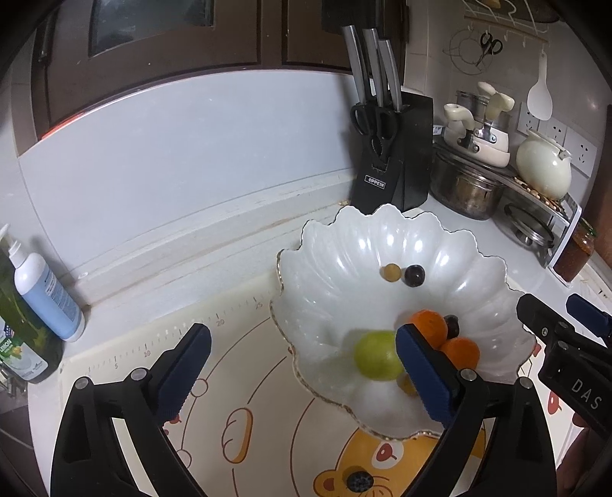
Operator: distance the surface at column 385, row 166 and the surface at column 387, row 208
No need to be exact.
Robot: 0.09 metres
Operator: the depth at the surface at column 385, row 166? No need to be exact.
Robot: 0.34 metres
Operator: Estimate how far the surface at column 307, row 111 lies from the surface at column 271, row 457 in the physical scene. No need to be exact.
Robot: 0.43 metres
